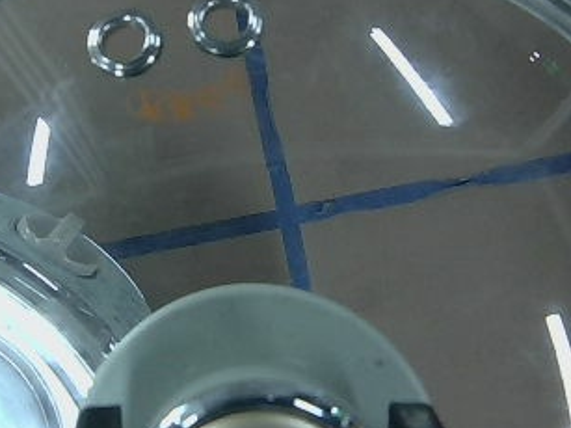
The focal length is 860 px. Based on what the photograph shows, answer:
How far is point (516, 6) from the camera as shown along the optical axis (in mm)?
210

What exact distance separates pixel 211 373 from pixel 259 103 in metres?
0.292

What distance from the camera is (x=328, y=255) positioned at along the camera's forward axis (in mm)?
449

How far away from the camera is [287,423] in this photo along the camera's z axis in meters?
0.140

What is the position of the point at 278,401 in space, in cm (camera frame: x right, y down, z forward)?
(-0.1, 3.0, 14.2)

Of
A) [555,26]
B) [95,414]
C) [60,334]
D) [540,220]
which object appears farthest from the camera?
[540,220]

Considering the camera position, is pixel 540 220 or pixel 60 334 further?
pixel 540 220

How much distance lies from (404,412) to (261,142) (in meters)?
0.291

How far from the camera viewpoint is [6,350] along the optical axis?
0.270m

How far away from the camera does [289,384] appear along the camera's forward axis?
145 millimetres

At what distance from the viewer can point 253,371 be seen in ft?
0.496

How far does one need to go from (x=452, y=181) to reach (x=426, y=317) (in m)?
0.071

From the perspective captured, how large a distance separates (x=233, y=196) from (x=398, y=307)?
10.2cm

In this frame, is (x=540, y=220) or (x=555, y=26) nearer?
(x=555, y=26)

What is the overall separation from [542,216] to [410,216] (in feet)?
0.214

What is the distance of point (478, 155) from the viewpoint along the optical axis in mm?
439

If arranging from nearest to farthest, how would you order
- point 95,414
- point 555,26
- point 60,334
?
point 95,414, point 555,26, point 60,334

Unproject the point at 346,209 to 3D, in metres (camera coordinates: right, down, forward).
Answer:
(0.031, -0.003, 0.447)

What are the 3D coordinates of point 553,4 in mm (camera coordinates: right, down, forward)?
(64, -50, 210)

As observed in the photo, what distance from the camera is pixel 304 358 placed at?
0.519 feet

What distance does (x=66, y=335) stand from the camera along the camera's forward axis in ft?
0.920
